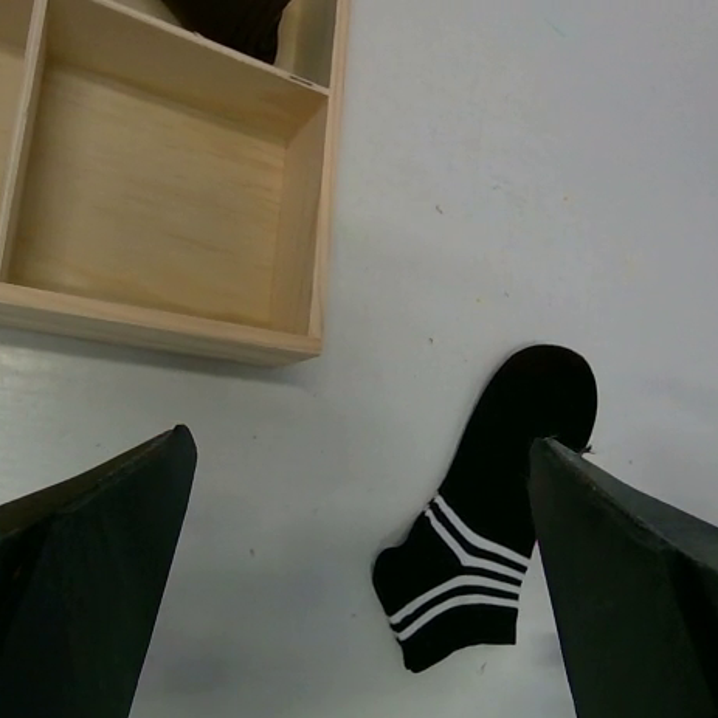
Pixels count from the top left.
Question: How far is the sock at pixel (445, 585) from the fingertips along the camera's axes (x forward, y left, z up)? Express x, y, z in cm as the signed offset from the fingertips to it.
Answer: (16.8, -3.8, -9.2)

